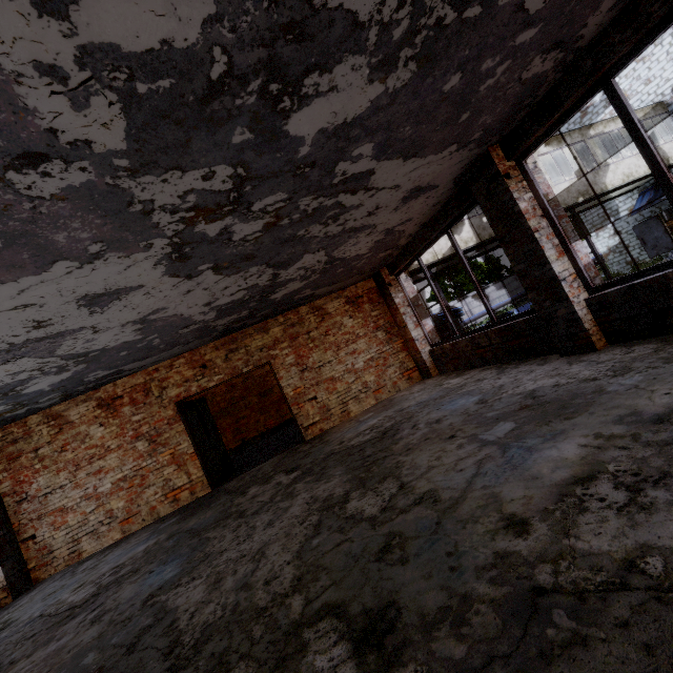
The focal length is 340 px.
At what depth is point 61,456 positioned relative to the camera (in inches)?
284

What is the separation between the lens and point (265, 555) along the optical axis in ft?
10.4

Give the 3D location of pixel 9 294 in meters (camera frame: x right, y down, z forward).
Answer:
(-3.02, -0.38, 3.12)

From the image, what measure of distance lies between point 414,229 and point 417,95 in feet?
13.4

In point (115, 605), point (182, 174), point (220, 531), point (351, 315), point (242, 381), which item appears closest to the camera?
point (182, 174)

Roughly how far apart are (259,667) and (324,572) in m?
0.69

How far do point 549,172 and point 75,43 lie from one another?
23490 mm

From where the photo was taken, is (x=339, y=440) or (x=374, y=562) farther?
(x=339, y=440)

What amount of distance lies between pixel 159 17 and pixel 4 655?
20.4ft

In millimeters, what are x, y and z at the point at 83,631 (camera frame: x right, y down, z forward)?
(-2559, 2984, 3404)

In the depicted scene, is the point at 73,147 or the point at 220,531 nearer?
the point at 73,147

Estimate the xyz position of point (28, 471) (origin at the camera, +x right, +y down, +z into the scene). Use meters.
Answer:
(-6.44, 2.83, 7.04)

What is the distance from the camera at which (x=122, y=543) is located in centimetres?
666

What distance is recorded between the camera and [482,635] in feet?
4.74

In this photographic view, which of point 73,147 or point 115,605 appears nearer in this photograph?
point 73,147

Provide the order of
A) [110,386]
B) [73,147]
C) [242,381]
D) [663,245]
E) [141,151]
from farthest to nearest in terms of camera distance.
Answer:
[663,245]
[242,381]
[110,386]
[141,151]
[73,147]

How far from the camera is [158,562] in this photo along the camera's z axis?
4461 millimetres

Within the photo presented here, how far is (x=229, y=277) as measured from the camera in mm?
5016

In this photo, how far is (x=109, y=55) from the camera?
1.69m

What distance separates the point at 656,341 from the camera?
3885mm

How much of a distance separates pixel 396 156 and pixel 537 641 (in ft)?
13.7

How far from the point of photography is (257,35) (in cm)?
192

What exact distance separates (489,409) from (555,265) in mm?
2221
